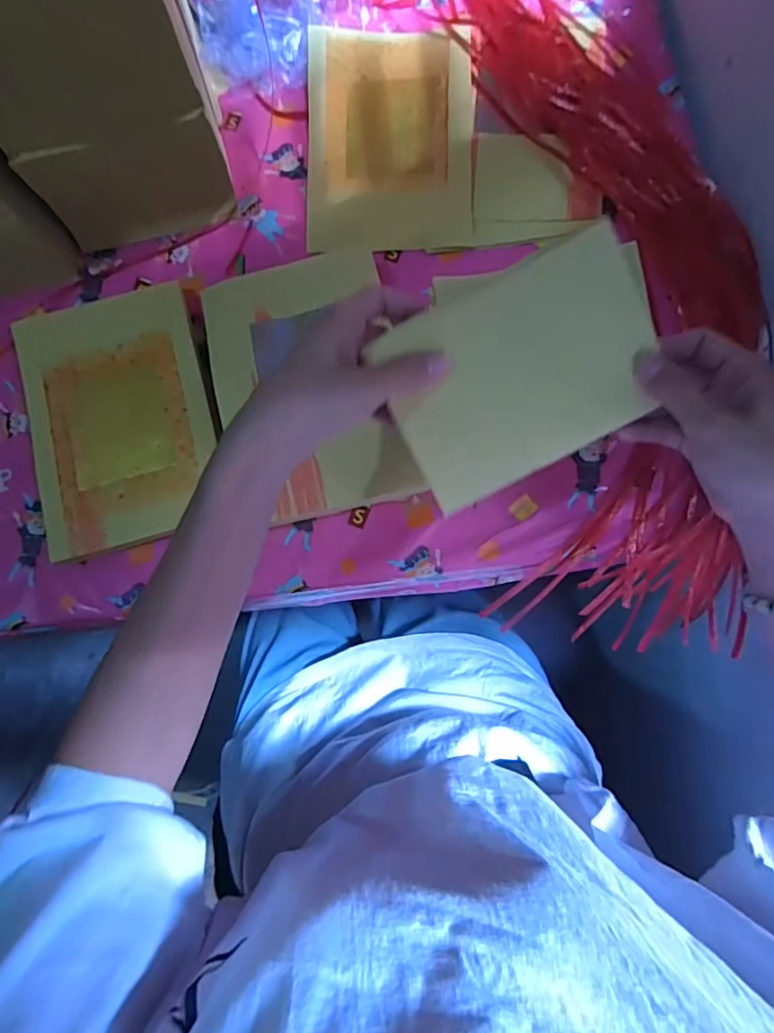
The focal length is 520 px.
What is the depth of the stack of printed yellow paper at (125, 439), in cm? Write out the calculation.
Edge pixels: (94, 301), (143, 543)
Real size ≈ 22.2 cm
Size in pixels = sqrt((143 - 94)^2 + (543 - 301)^2) = 247 px
Distance from the camera = focal length * real size / size in pixels = 520 * 22.2 / 247 = 46.7 cm
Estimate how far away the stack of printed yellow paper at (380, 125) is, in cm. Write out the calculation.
Edge pixels: (390, 34), (390, 250)
Real size ≈ 21.2 cm
Size in pixels = 250 - 34 = 216 px
Distance from the camera = focal length * real size / size in pixels = 520 * 21.2 / 216 = 51.0 cm
